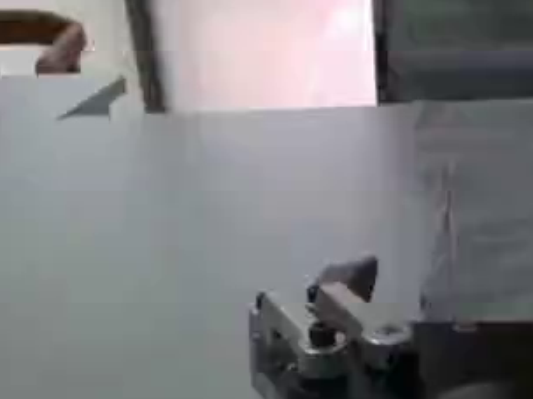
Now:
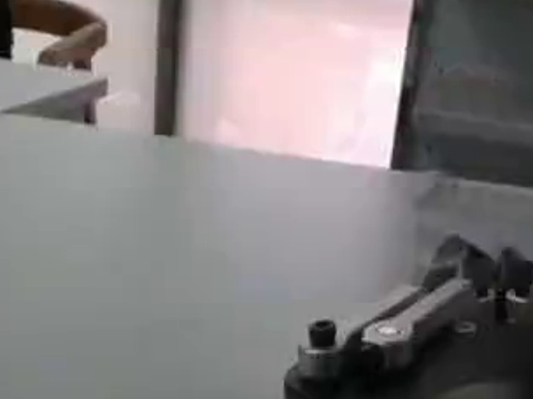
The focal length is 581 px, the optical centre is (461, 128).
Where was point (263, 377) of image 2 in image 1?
[344, 247]
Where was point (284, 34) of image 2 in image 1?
[250, 4]
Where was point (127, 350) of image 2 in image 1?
[250, 248]
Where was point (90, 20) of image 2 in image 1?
[65, 23]
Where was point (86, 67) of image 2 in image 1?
[77, 70]
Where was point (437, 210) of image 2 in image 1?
[431, 129]
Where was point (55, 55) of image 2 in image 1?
[49, 64]
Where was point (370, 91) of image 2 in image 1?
[343, 44]
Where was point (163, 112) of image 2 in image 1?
[152, 99]
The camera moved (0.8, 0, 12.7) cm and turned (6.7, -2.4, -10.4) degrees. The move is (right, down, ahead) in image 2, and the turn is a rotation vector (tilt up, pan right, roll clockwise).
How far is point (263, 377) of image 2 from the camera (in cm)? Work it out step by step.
In image 1: (344, 247)
Lens distortion: small
With the camera's turn undone = (344, 247) rotated by (-6.7, 2.4, 10.4) degrees = (340, 296)
Shift in y = 296 - 377 = -81 px
Pixels from centre = 296 - 128 = 168 px
Depth = (focal length · move down - pixels from centre · move ahead) / shift = (581 · 0 - 168 · 12.7) / (-81) = (0 - 2133.6) / (-81) = -2133.6 / (-81) = 26.3 cm
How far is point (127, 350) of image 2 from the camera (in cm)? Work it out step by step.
In image 1: (250, 248)
Lens distortion: small
With the camera's turn undone = (250, 248) rotated by (-6.7, 2.4, 10.4) degrees = (247, 279)
Shift in x = 247 - 127 = 120 px
Pixels from centre = 247 - 461 = -214 px
Depth = (focal length · move right - pixels from centre · move ahead) / shift = (581 · 0.8 - (-214) · 12.7) / 120 = (464.8 - (-2717.8)) / 120 = 3182.6 / 120 = 26.5 cm
